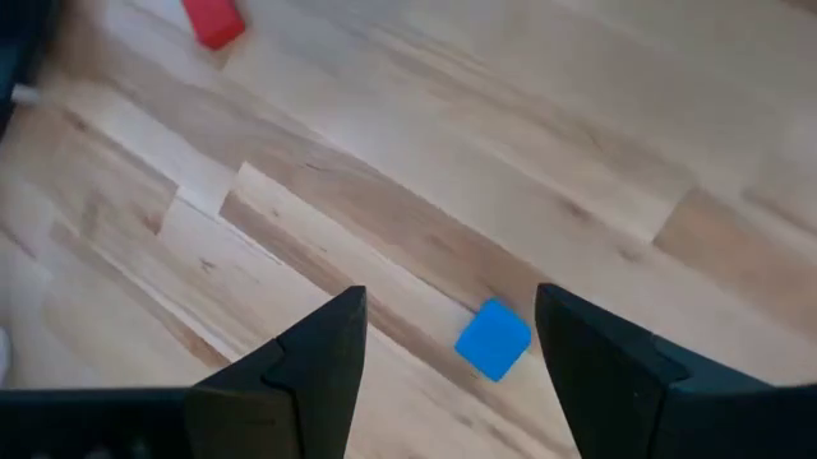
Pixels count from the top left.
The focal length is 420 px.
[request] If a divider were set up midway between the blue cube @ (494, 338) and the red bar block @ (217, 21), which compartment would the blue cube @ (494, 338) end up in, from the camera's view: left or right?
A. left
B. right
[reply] B. right
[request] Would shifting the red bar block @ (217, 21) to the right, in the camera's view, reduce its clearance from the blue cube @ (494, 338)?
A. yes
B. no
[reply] A. yes
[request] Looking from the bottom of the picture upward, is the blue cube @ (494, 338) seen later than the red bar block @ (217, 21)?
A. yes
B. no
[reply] B. no
